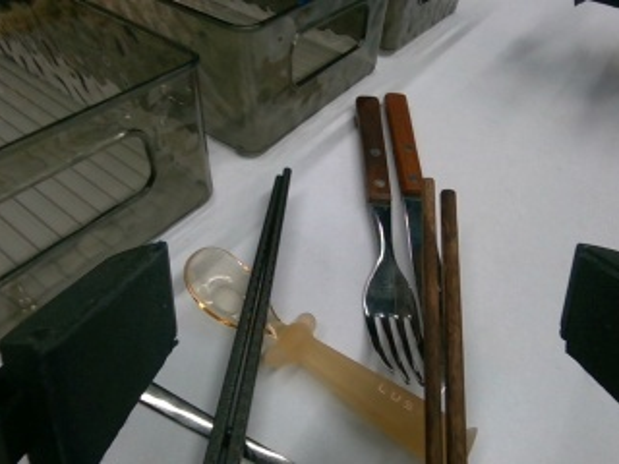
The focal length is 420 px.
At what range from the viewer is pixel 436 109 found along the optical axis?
0.985 feet

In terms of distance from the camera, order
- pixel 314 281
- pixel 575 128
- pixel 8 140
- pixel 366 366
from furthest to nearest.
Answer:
pixel 575 128
pixel 8 140
pixel 314 281
pixel 366 366

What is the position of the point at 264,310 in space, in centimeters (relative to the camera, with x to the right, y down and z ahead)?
(-1.8, 3.2, 17.4)

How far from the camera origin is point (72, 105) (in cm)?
27.0

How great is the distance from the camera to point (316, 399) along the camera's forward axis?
16.2 cm

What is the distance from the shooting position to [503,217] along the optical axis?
0.233 metres

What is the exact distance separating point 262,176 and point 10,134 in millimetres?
147

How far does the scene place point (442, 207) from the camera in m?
0.189

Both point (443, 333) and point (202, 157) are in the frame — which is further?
point (202, 157)

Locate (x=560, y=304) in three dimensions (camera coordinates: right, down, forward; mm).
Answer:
(122, 35, 197)

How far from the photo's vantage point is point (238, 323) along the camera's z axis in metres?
0.171

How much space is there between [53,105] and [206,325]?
0.189m

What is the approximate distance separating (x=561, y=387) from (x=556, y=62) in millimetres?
312

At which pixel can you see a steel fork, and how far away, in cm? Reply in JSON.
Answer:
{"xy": [389, 290], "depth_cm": 19.1}

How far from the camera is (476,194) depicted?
24.4cm

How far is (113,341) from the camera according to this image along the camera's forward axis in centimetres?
7.1

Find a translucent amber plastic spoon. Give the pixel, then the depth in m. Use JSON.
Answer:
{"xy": [308, 348], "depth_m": 0.165}

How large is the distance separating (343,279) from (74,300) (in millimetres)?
142

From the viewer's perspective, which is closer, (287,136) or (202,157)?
(202,157)
